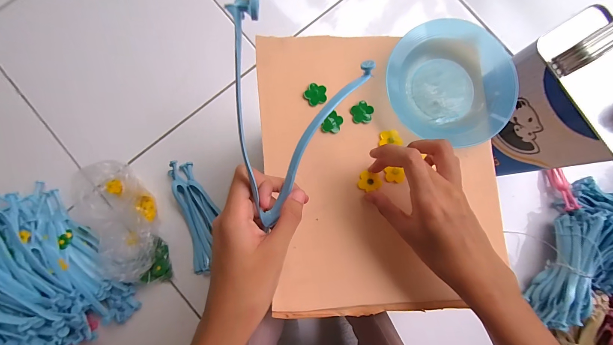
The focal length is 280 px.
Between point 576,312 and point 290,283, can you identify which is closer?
point 290,283

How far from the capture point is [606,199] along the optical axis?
0.489 meters

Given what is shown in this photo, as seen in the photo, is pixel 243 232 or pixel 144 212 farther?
pixel 144 212

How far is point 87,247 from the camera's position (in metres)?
0.462

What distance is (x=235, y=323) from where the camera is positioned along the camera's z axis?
7.13 inches

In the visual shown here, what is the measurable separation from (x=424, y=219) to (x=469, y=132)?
4.89 inches

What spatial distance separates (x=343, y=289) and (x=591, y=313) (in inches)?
19.23

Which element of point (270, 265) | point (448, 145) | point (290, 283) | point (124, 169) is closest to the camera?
point (270, 265)

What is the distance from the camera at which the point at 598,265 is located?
1.473ft

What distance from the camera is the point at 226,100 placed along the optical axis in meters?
0.562

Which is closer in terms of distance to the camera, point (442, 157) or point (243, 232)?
point (243, 232)

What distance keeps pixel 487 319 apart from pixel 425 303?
0.194 ft

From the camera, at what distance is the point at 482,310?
21.9cm

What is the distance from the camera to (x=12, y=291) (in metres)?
0.376

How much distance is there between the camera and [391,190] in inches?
11.17

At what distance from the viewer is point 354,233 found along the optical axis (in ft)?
0.919

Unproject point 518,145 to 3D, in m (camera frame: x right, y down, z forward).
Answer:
(0.312, -0.039, 0.409)

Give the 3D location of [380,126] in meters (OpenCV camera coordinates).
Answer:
(0.078, -0.048, 0.293)

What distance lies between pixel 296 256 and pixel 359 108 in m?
0.164

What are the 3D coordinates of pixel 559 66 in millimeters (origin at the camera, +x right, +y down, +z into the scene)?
(289, -121, 318)

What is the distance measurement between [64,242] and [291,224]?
0.440 metres

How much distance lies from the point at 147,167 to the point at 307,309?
0.389 m

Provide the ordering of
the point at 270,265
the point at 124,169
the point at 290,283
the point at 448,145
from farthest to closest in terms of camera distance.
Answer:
the point at 124,169 → the point at 290,283 → the point at 448,145 → the point at 270,265
